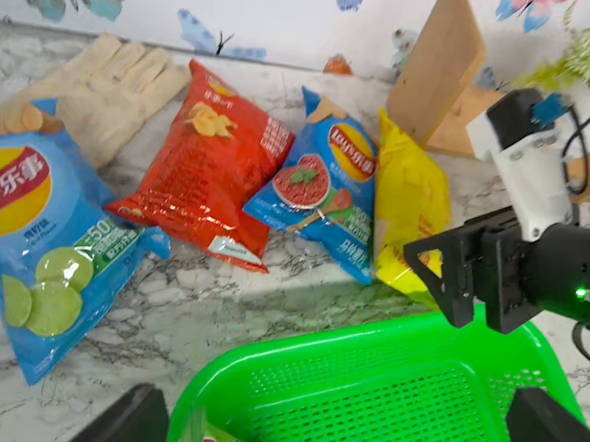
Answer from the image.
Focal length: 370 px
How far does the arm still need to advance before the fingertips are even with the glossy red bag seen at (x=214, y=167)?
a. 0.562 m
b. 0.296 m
b
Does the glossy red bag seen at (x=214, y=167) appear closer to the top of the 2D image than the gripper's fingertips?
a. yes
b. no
a
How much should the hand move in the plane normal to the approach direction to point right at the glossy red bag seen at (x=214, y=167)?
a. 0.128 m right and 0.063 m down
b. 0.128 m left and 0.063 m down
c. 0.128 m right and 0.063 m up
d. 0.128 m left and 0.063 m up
b
